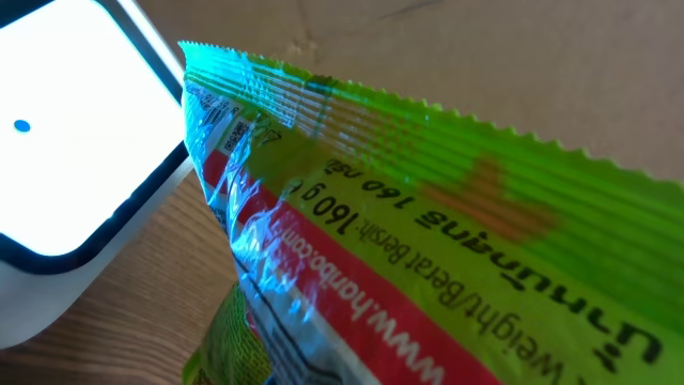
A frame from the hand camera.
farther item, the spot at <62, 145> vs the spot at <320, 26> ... The spot at <320, 26>
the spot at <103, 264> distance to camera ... 130 mm
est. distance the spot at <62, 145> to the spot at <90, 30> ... 41 mm
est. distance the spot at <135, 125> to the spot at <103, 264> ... 54 mm
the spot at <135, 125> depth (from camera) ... 134 mm
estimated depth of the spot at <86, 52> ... 119 mm
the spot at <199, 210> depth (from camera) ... 271 mm
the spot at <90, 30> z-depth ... 119 mm
